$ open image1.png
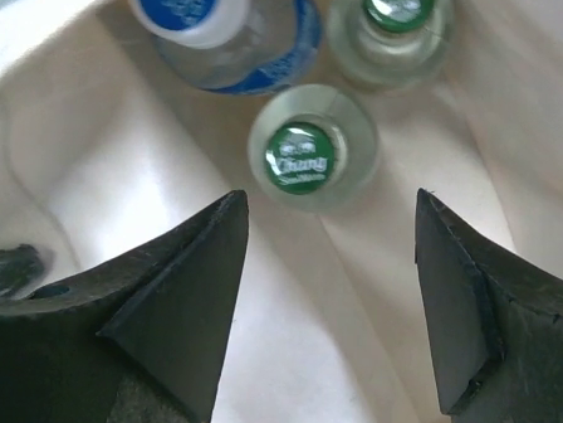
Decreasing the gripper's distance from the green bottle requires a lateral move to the right.
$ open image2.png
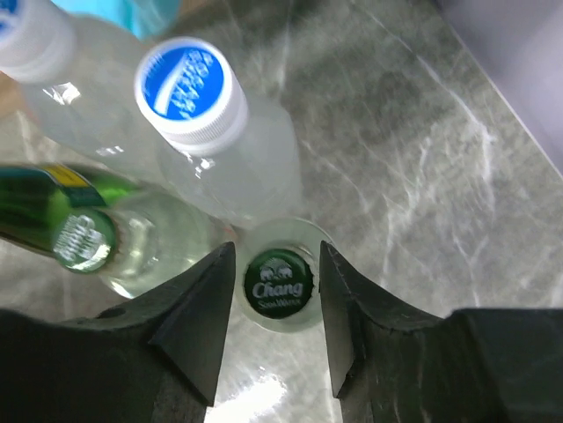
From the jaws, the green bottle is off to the left as seen in the photo.
